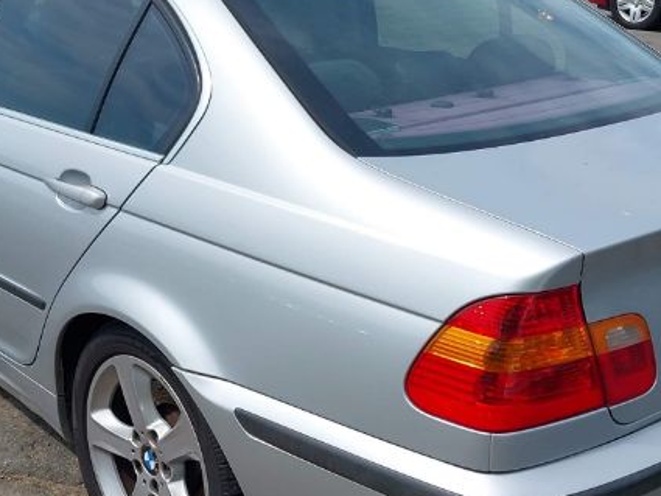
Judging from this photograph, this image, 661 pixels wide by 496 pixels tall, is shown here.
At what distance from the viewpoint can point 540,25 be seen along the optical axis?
122 inches

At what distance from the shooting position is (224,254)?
225cm

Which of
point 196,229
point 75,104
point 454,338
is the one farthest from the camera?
point 75,104

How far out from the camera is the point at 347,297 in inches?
80.3

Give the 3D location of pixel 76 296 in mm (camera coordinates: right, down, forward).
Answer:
(-624, 118, 2626)

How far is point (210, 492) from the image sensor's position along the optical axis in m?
2.40

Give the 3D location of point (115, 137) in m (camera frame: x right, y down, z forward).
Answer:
(-0.53, -0.27, 2.64)

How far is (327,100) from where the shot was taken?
2354mm

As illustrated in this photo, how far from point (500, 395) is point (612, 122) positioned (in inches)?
37.9

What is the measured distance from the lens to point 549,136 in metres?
2.43

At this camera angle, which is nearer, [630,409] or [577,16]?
[630,409]

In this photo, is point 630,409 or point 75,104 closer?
point 630,409

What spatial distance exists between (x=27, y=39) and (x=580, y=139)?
163 cm

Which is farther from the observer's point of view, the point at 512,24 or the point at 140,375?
the point at 512,24

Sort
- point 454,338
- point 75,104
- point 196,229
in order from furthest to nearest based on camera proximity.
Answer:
point 75,104
point 196,229
point 454,338

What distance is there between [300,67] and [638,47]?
128 cm

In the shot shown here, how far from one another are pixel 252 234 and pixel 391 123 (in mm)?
421

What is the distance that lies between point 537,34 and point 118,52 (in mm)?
1172

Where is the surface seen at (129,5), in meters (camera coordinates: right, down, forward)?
(-0.53, -0.64, 2.79)

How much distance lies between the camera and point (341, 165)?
2.15 meters

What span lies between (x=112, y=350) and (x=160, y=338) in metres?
0.29

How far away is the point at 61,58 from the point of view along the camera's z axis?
2.94 meters

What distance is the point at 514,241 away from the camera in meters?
1.91
